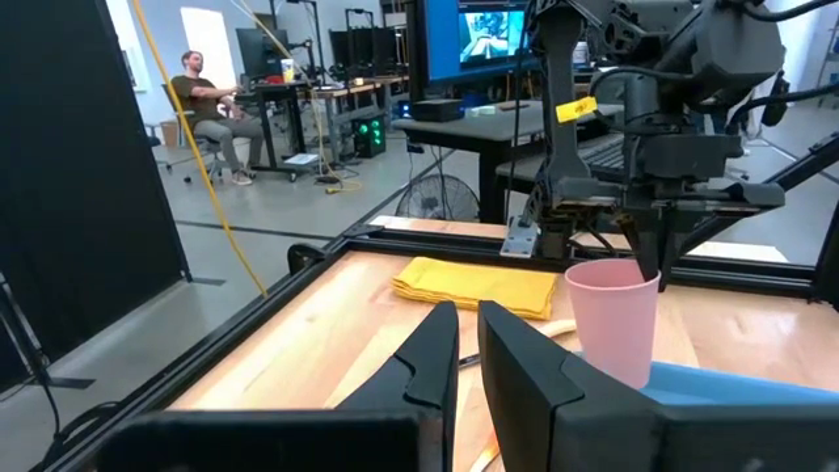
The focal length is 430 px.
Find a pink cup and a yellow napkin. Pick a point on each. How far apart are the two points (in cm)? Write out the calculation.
Pink cup: at (612, 296), depth ≈ 35.6 cm
Yellow napkin: at (435, 281), depth ≈ 65.1 cm
Difference across the image ≈ 14.1 cm
Depth difference = 65.1 - 35.6 = 29.5 cm
Straight-line distance = √(difference across the image² + depth difference²) = √(14.1² + 29.5²) = 32.7 cm
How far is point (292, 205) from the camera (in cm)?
376.9
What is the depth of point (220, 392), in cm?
45.7
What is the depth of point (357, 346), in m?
0.524
